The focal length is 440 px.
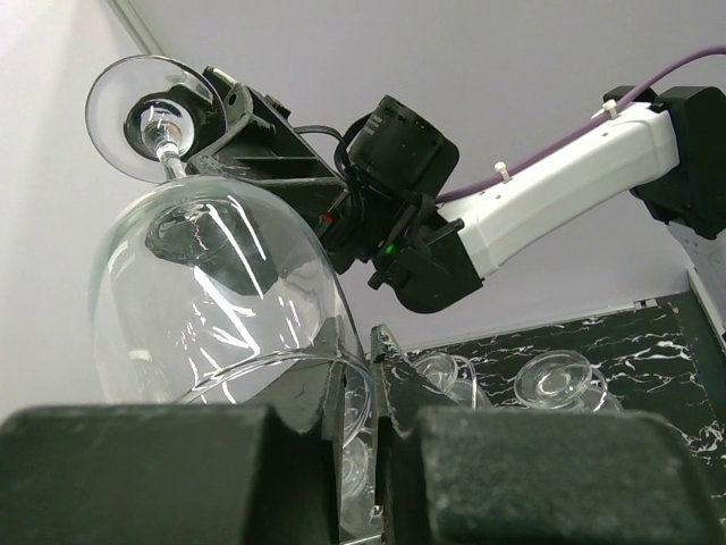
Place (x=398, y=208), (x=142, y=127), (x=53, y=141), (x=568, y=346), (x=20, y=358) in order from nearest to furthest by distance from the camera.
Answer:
(x=142, y=127), (x=398, y=208), (x=20, y=358), (x=53, y=141), (x=568, y=346)

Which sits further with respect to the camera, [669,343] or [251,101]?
[669,343]

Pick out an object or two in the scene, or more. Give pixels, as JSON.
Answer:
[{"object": "wine glass", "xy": [216, 284]}]

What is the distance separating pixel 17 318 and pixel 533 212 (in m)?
0.605

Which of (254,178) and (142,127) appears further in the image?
(142,127)

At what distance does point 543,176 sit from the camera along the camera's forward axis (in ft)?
1.073

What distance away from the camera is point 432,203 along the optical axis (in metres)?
0.325

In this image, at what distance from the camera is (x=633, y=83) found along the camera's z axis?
0.644m

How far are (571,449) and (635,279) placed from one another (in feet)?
3.076

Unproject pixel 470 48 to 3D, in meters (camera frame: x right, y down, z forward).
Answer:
(0.163, -0.352, 0.678)

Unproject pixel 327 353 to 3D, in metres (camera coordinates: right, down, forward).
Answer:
(-0.009, 0.019, 0.110)

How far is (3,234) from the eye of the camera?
1.820 ft

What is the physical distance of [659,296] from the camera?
791 millimetres

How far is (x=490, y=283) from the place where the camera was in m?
0.925

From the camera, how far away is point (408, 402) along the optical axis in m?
0.081

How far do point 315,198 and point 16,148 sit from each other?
0.603 m

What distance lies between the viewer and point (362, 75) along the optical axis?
74.6cm

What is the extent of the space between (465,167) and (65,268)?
0.650 metres
